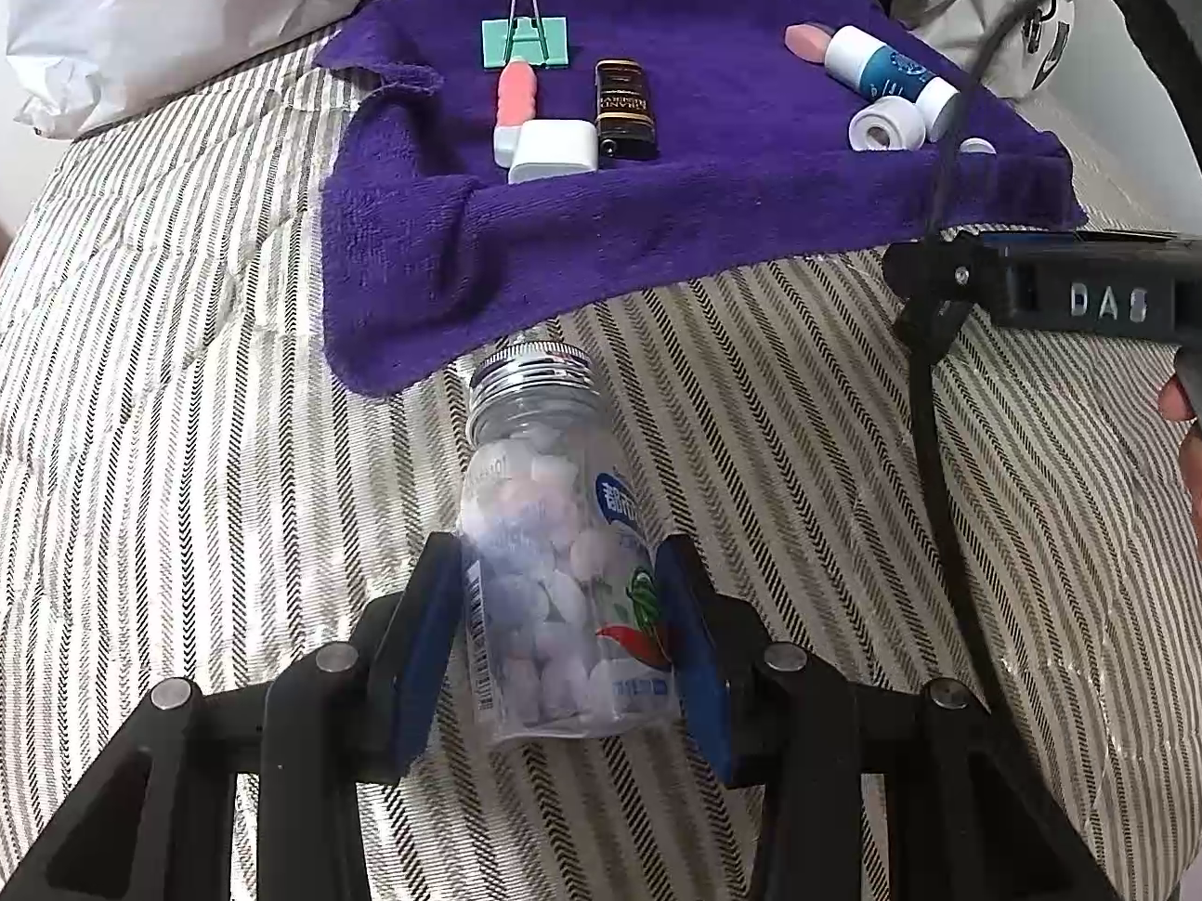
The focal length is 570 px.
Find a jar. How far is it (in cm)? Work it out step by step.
Position in the image: (557, 549)
Edges: (464, 555), (639, 523)
Size in the image = sqrt((639 - 464)^2 + (555 - 523)^2) = 178 px
Real size ≈ 3.4 cm
Distance = focal length * real size / size in the image = 570 * 3.4 / 178 = 10.9 cm
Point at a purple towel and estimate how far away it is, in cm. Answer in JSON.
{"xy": [708, 204], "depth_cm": 15.4}
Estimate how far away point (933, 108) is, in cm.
21.3
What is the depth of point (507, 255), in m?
0.148
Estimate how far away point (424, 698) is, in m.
0.078
